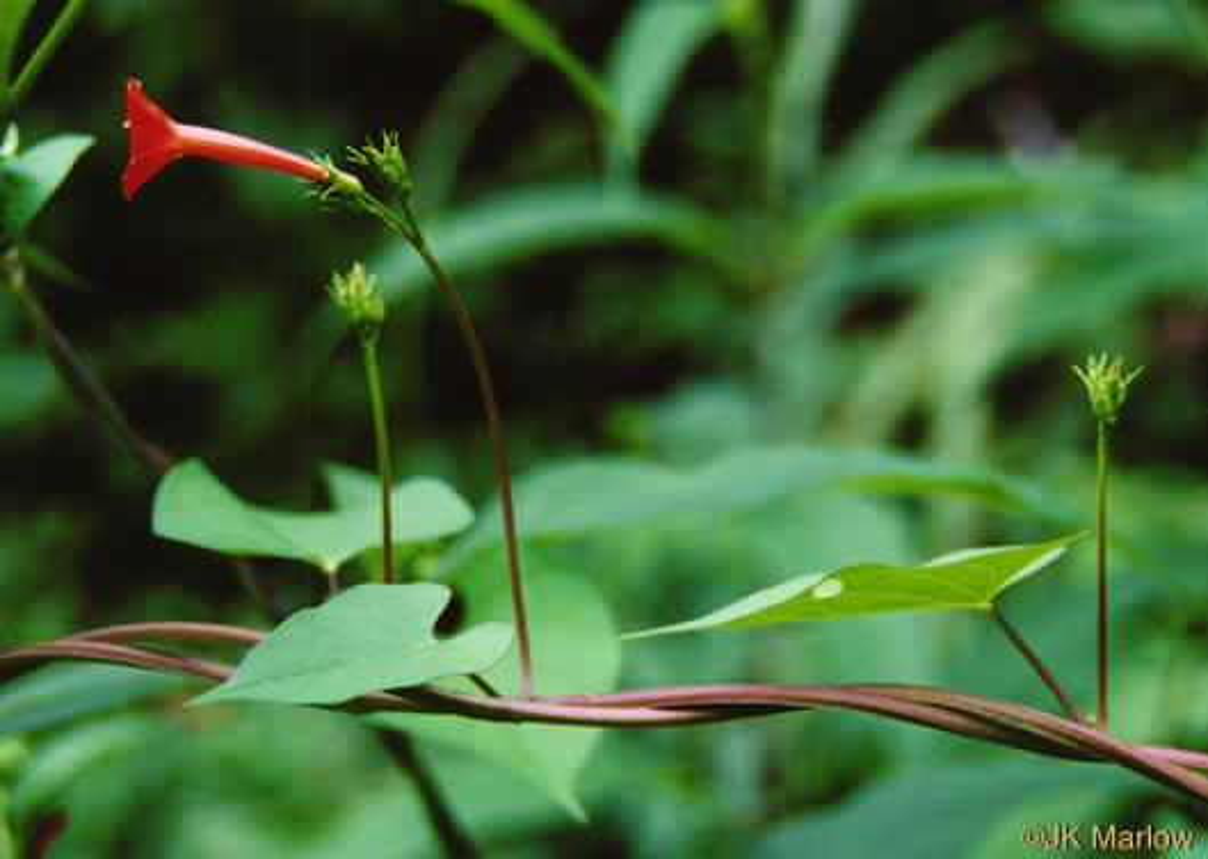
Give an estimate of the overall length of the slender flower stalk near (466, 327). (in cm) I'd put the slender flower stalk near (466, 327) at 7.3 centimetres.
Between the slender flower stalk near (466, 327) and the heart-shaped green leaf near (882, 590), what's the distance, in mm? Roughly 65 millimetres.
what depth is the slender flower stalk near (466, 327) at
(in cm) Looks like 19.8 centimetres.
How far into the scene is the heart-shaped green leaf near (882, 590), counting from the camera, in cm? 18.4 centimetres.
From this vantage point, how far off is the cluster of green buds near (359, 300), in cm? Its depth is about 19.1 centimetres.
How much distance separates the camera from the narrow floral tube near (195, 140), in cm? Depth: 19.8 centimetres.
